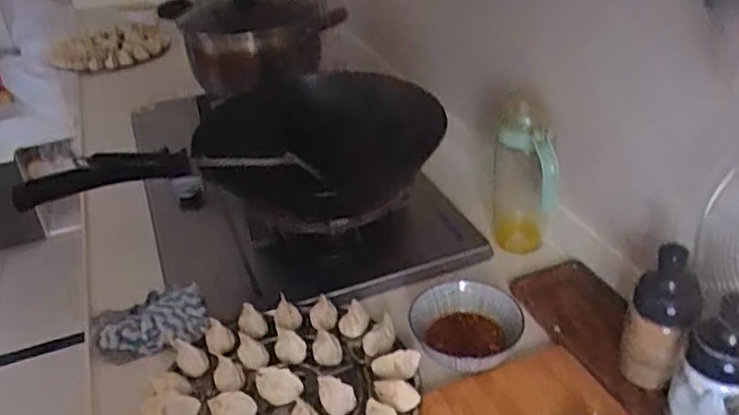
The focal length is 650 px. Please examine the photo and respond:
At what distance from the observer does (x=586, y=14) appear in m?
1.095

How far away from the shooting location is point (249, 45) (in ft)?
3.937

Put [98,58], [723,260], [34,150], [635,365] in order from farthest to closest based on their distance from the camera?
1. [34,150]
2. [98,58]
3. [635,365]
4. [723,260]

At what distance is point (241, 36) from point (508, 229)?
0.610 metres

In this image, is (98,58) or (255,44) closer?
(255,44)

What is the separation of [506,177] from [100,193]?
1.288m

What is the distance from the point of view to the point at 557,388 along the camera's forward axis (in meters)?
0.647

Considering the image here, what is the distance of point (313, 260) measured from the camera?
36.98 inches

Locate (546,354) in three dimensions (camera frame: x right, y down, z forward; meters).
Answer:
(0.187, 0.155, 0.686)

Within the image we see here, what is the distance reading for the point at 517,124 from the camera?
0.799 meters

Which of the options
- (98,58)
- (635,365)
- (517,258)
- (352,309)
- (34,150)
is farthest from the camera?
(34,150)

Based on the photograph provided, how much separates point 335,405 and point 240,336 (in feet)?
0.458

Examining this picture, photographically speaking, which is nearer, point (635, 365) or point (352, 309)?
point (635, 365)

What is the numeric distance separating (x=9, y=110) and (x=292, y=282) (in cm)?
211.8

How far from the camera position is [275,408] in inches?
25.22

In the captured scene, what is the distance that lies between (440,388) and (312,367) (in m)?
0.136

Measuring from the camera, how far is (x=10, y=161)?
8.449ft

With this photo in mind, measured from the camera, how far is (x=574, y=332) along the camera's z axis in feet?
2.529

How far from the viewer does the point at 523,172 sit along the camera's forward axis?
0.864m

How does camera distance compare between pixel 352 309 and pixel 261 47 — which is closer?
pixel 352 309

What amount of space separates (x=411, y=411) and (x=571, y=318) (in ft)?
0.868

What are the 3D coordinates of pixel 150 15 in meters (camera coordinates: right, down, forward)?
(-0.723, -0.634, 2.139)

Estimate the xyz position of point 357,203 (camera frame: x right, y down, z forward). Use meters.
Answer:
(-0.015, -0.005, 0.860)
